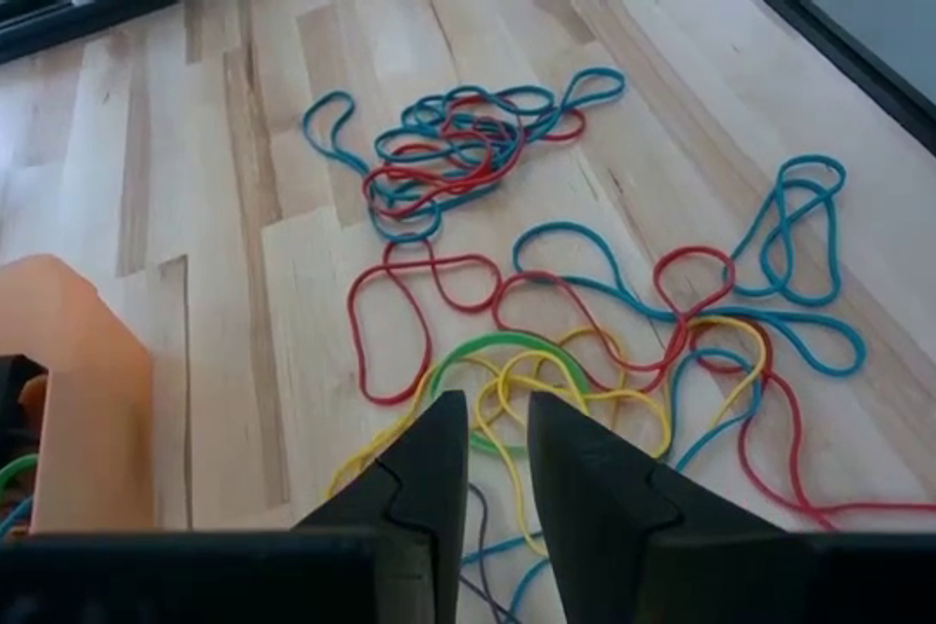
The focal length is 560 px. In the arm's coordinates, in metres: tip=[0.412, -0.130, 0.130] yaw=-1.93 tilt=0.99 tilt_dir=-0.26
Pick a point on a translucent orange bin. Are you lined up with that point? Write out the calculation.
Translucent orange bin: at (28, 309)
Spot straight below the gripper: (528, 557)
Error right in the image ≈ -0.210 m
Error up in the image ≈ 0.101 m
Image right, in the arm's axes = (cos(yaw), sin(yaw)) = (cos(-1.93), sin(-1.93)) = (-0.352, -0.936)
Image up, in the arm's axes = (-sin(yaw), cos(yaw)) = (0.936, -0.352)
Move = error right * image right + error up * image up = -0.210 * (-0.352, -0.936) + 0.101 * (0.936, -0.352) = (0.168, 0.161) m
Target = tip + move = (0.412, -0.130) + (0.168, 0.161) = (0.580, 0.031) m
Distance to move = sqrt(0.168^2 + 0.161^2) = 0.233 m
Lined up (within 0.02 m)? 0.233 >= 0.02, so no
